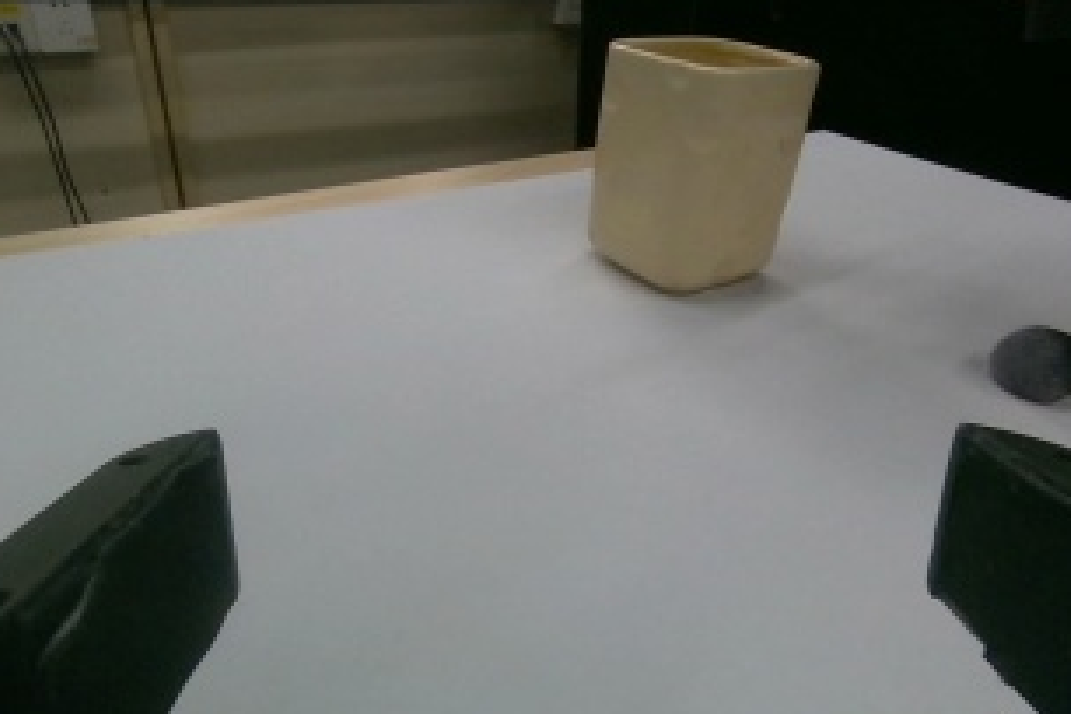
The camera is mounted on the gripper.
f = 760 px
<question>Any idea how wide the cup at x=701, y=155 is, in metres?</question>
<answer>Somewhere near 0.10 m.</answer>
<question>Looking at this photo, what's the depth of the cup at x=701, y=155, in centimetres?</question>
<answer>Its depth is about 34 cm.</answer>
